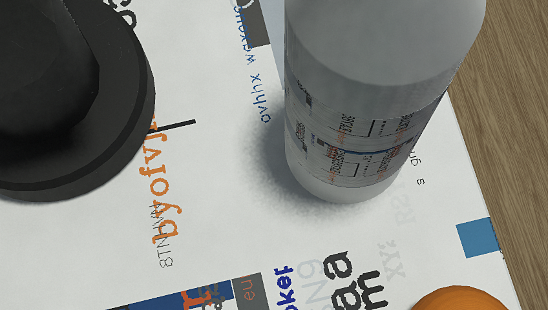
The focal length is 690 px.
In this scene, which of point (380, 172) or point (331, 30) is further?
point (380, 172)

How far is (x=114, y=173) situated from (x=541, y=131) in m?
1.089

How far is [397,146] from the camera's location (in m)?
0.330

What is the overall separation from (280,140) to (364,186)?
74 mm

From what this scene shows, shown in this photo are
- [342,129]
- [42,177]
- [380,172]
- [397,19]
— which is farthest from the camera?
[42,177]

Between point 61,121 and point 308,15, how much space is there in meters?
0.201

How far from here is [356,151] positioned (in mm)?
327

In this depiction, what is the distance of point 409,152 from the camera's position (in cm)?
36.6

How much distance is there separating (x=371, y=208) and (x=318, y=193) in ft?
0.114

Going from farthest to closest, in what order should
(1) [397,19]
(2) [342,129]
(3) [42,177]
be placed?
(3) [42,177], (2) [342,129], (1) [397,19]

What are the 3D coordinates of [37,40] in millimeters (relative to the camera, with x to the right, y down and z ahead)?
(-92, -45, 271)

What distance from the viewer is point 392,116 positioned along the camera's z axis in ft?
0.928

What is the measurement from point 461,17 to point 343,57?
4.3 cm

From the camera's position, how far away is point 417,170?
1.423 ft

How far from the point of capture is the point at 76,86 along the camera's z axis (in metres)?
0.384

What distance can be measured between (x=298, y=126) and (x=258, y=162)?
0.101 m

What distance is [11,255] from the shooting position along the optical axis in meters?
0.422

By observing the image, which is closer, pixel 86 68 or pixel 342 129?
pixel 342 129

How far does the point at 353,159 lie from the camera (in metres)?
0.339

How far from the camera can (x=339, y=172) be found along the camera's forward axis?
363mm

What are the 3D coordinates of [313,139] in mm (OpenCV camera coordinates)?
(19, -8, 336)

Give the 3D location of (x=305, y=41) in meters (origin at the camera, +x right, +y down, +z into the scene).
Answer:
(0.011, -0.042, 0.254)
